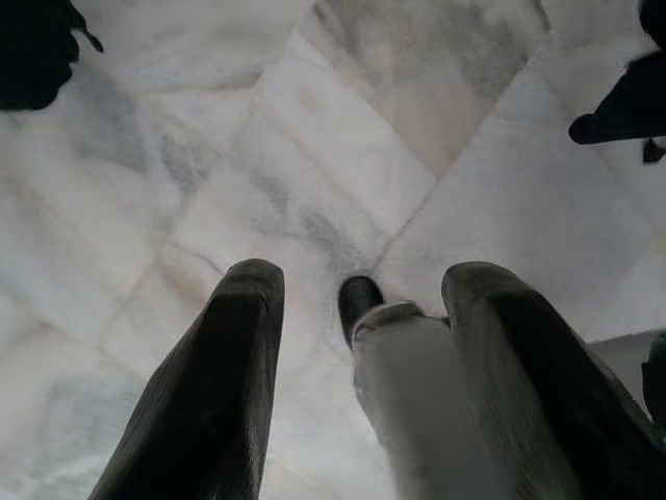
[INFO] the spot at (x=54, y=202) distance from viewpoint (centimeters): 63
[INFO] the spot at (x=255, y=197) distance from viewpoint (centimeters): 63
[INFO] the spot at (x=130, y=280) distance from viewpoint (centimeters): 64
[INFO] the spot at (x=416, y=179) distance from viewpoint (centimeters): 63
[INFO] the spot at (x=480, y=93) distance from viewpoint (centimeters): 63
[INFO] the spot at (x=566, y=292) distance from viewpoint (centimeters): 64
